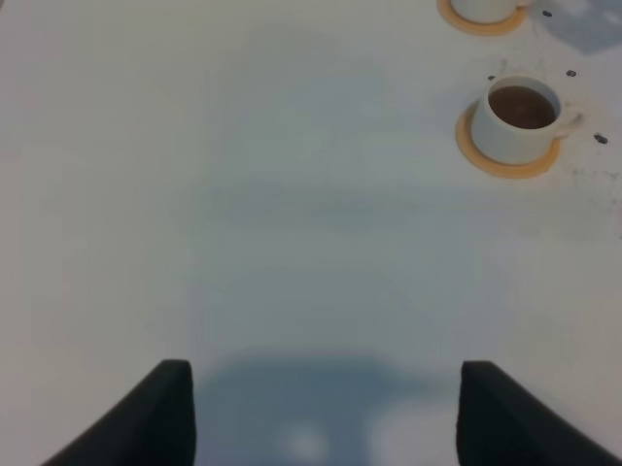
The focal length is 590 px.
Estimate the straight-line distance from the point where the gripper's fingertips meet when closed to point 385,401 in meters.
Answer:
0.204

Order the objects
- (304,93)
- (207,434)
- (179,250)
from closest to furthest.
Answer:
1. (207,434)
2. (179,250)
3. (304,93)

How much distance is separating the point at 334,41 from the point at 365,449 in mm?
313

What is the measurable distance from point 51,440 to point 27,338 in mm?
61

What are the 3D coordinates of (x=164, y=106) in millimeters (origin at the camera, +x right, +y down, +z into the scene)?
(-110, -94, 429)

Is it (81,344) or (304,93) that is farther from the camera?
(304,93)

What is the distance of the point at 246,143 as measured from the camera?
41.1cm

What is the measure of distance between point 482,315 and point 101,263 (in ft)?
0.749

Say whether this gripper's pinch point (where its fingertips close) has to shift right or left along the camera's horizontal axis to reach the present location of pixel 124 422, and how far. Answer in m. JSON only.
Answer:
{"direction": "left", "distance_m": 0.033}

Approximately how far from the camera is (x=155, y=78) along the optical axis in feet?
1.457

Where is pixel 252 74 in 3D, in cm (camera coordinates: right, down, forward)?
(-4.9, -12.3, 44.9)

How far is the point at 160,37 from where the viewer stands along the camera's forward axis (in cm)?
46.9

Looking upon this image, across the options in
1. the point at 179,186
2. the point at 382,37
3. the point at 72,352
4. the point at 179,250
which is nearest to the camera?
the point at 72,352

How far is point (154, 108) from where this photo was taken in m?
0.427

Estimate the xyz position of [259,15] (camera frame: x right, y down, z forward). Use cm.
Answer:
(-4.6, -18.1, 48.6)

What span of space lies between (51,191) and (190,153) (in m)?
0.092

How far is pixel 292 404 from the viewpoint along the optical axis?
1.030 feet

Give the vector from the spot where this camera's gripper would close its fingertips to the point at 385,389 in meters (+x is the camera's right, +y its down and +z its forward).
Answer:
(0.034, 0.053, 0.195)

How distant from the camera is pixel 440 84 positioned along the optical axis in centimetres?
44.6

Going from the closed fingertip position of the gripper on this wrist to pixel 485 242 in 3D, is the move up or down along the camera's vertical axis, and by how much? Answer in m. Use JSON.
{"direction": "up", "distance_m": 0.026}

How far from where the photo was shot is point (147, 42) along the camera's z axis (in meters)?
0.465

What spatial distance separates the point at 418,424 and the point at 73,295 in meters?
0.208

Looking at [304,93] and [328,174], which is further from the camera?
[304,93]

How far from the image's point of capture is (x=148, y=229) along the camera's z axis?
0.371 metres

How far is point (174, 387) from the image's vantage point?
0.105m

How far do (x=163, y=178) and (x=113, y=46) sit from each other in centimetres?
14.1

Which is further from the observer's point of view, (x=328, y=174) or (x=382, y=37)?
(x=382, y=37)
